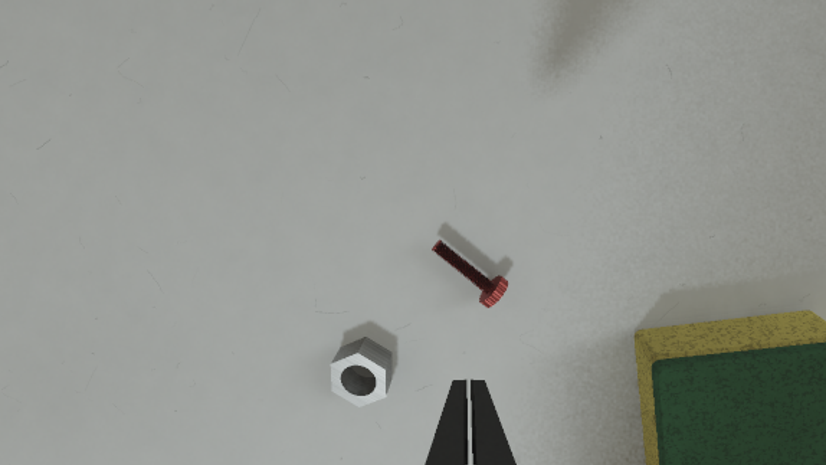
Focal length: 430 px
Please say if the sponge at [751, 441] is on the left or right of the tool.
Answer: Right
Along the gripper's pointing direction, would the bolt at [488, 285] lie beyond a 10 cm advance?
Answer: No
How far from the tips of my gripper is the nut at [356, 382]?
Answer: 12.5 cm
What is the lateral distance, with direction, from the gripper tips to the bolt at [488, 285]?
Answer: Right 1.0 cm
